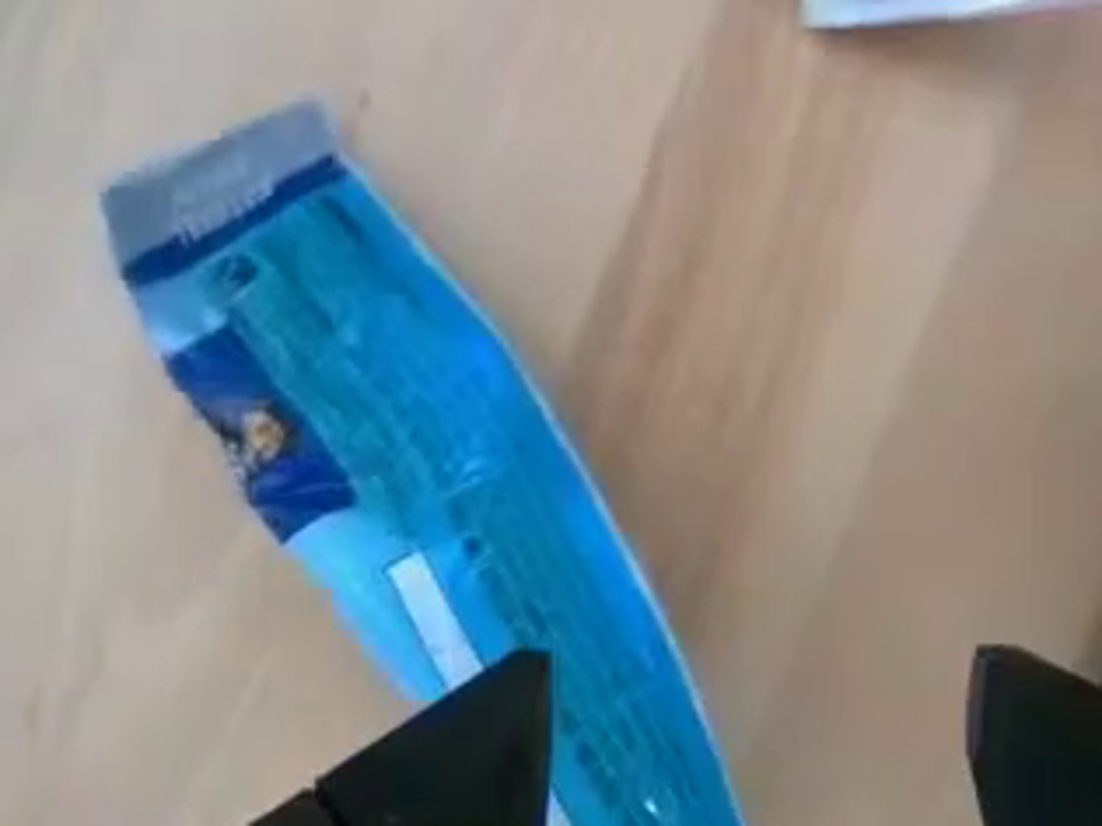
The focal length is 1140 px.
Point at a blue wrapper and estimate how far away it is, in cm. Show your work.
Position in the image: (337, 355)
Opposite edges: (366, 642), (597, 495)
Size in the image = √((597 − 366)² + (642 − 495)²) = 274 px
Physical size ≈ 3.4 cm
Distance = focal length × physical size ÷ size in the image = 1140 × 3.4 ÷ 274 = 14.1 cm
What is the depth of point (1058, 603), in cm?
17.7
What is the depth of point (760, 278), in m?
0.167
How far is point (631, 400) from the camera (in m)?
0.167
